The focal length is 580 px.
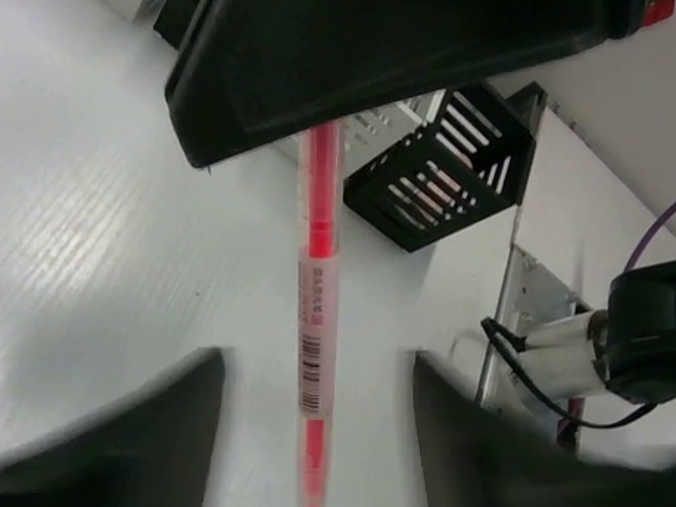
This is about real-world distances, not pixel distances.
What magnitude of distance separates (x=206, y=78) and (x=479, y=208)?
321 mm

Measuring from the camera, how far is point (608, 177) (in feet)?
2.239

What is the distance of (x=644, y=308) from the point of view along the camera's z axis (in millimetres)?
389

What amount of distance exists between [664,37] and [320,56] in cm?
58.7

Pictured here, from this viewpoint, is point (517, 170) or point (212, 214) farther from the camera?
point (517, 170)

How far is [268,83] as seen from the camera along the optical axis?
104mm

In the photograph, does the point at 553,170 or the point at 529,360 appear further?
the point at 553,170

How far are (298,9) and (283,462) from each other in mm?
306

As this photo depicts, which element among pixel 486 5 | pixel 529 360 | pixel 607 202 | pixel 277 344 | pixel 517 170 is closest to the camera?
pixel 486 5

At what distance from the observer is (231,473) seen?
0.332 metres

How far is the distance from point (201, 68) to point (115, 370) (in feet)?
0.833

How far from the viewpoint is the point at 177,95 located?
0.108 metres

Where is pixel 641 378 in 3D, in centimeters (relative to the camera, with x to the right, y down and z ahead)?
(20.5, 8.4, 38.3)

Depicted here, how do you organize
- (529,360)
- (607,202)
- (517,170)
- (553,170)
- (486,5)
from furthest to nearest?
1. (607,202)
2. (553,170)
3. (529,360)
4. (517,170)
5. (486,5)

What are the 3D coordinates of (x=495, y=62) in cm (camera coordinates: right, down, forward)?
(2.9, -3.5, 10.8)

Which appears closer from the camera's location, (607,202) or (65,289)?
(65,289)

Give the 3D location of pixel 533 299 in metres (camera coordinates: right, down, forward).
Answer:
(0.181, 0.043, 0.532)

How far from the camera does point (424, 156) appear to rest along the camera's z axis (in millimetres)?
381

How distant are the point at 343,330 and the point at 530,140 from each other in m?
0.194

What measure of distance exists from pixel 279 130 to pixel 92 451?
63mm

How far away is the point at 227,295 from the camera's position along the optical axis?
1.206ft

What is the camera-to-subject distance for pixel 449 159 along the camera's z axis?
374 millimetres

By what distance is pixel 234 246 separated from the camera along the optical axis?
382mm
